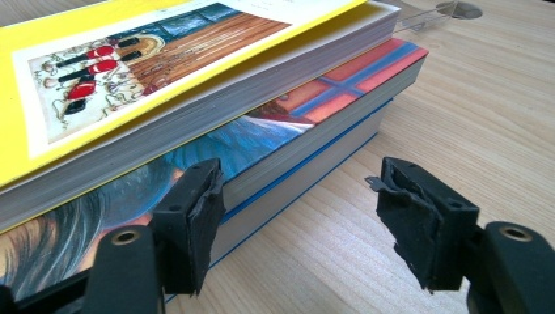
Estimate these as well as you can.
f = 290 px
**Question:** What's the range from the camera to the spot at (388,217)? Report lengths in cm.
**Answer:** The depth is 9.2 centimeters.

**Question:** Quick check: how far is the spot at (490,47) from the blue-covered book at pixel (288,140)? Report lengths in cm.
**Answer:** I get 25.9 centimeters.

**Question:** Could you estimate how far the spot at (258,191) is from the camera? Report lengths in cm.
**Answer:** I'd say 12.4 centimeters.

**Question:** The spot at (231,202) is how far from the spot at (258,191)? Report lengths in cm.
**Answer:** Roughly 1.5 centimeters in a straight line.

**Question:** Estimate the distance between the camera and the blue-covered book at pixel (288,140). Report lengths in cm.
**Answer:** Looks like 11.8 centimeters.

